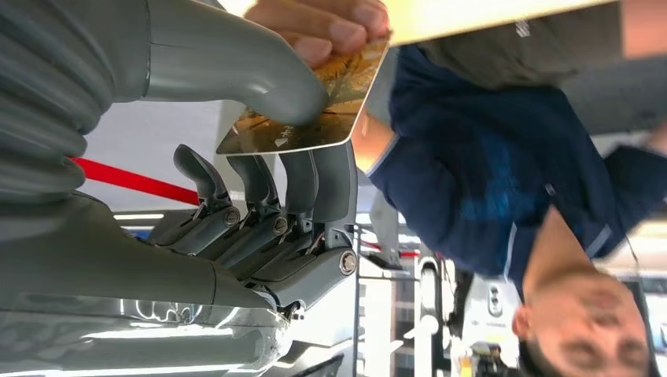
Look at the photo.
How far away does the point at <599, 207> sit from the point where this was shot?

573 millimetres.

Say how far the point at <599, 207> is from the point at <587, 184>.

41 millimetres.

More than 1000 millimetres between the camera and the point at <587, 184>? (yes/no)

No.

